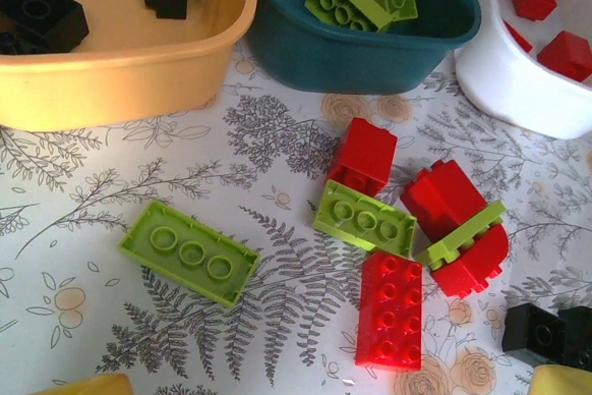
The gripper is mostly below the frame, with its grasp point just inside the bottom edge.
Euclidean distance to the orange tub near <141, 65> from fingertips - 16.7 cm.
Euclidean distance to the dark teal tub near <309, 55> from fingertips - 21.1 cm.
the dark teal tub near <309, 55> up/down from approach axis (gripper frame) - Up 7.1 cm.
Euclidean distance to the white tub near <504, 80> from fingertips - 29.3 cm.
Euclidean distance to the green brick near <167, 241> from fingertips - 14.2 cm.
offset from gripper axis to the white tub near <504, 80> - Right 13.5 cm / up 5.4 cm.
